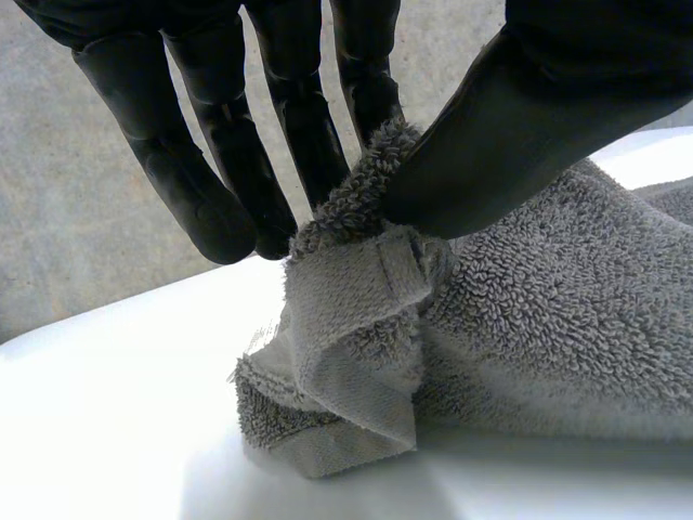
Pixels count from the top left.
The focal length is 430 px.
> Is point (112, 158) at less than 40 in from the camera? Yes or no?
Yes.
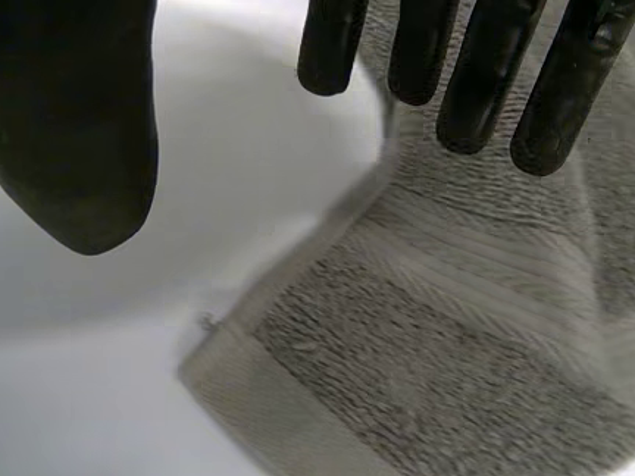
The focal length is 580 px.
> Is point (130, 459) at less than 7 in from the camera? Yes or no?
Yes.
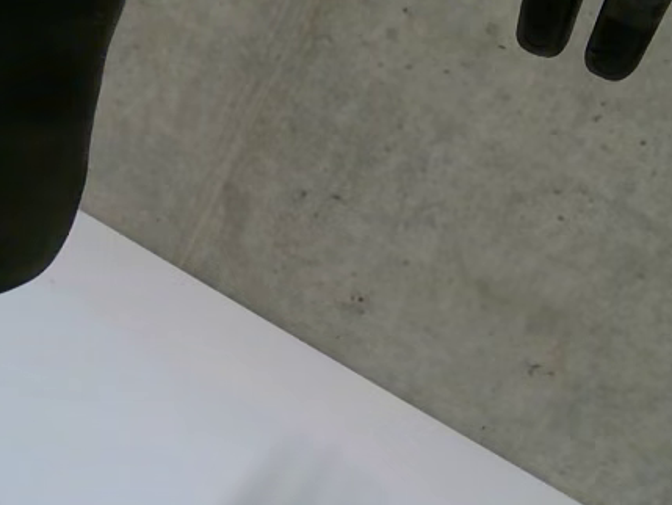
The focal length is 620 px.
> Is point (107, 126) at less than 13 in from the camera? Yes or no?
No.
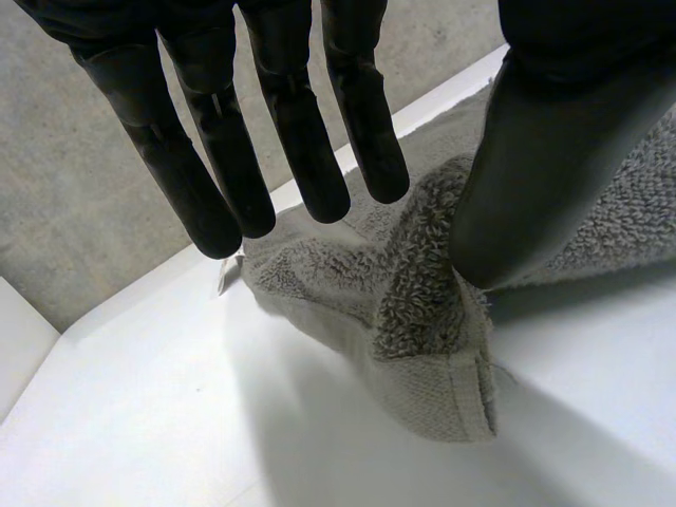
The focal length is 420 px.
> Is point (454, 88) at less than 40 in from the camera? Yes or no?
Yes.
